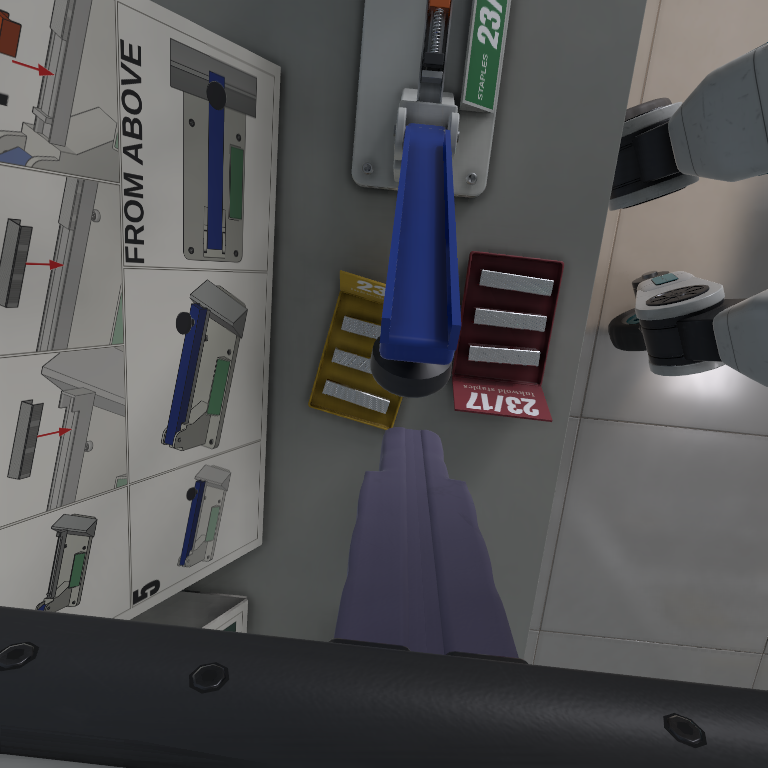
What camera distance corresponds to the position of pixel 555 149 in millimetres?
433

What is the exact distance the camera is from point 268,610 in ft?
1.77

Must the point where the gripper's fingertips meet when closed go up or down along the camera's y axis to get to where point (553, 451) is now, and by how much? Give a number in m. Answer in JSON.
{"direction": "down", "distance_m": 0.034}

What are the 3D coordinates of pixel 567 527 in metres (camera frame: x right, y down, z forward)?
(0.470, 0.367, 1.359)

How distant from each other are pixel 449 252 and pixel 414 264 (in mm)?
16

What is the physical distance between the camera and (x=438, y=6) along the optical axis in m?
0.34

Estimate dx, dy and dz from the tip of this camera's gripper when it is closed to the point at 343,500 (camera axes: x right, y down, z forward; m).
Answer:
(-0.049, 0.083, 0.304)

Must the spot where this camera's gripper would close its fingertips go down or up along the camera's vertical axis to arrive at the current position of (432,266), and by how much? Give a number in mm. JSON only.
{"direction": "up", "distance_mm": 78}

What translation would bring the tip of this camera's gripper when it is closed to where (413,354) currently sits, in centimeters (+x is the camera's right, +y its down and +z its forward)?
(0.1, -3.9, -1.6)

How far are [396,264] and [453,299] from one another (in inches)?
1.16

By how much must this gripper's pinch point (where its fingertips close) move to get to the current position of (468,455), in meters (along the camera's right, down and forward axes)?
(0.069, 0.038, 0.290)

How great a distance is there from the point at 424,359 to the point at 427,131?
21.9 centimetres

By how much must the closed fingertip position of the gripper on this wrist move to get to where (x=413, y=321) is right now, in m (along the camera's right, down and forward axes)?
(0.001, -0.052, -0.011)

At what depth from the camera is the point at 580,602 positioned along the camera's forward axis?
1.41m

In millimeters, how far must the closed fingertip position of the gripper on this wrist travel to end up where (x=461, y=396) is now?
248

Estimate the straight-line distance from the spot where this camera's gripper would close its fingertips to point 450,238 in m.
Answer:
0.09

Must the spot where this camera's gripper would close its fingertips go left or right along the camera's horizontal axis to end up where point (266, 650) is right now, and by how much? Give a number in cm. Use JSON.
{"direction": "left", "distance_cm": 2.5}

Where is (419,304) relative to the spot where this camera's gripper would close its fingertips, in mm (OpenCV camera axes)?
(4, -59, -3)

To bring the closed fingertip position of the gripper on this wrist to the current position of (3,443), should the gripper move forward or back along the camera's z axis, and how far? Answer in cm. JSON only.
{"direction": "forward", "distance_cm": 9.5}

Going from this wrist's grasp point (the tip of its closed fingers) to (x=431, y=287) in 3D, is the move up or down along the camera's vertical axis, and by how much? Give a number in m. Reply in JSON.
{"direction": "up", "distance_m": 0.067}
